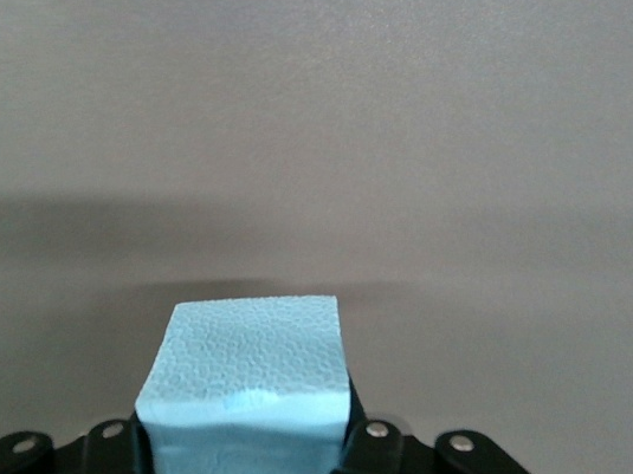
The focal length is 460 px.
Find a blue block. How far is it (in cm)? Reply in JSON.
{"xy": [243, 403], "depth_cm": 11.7}
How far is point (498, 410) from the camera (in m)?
0.268
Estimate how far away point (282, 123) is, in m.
0.214
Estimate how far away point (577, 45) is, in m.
0.216
